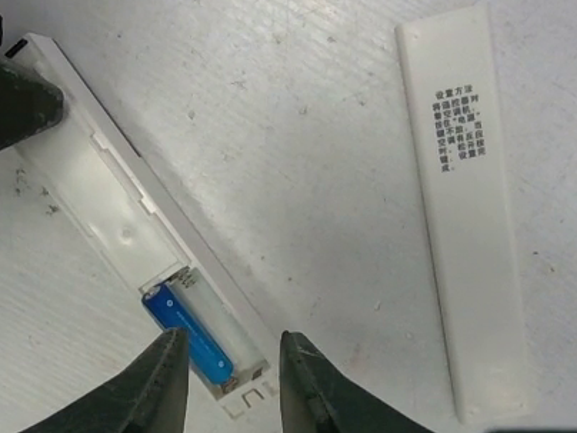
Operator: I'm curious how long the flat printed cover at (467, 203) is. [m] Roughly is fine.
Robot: 0.15 m
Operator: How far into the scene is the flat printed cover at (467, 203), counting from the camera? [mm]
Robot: 195 mm
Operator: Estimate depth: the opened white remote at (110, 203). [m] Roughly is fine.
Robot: 0.20 m
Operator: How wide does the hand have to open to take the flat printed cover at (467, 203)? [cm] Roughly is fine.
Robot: 3 cm
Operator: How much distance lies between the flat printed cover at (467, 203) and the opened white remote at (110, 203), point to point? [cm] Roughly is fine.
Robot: 13 cm
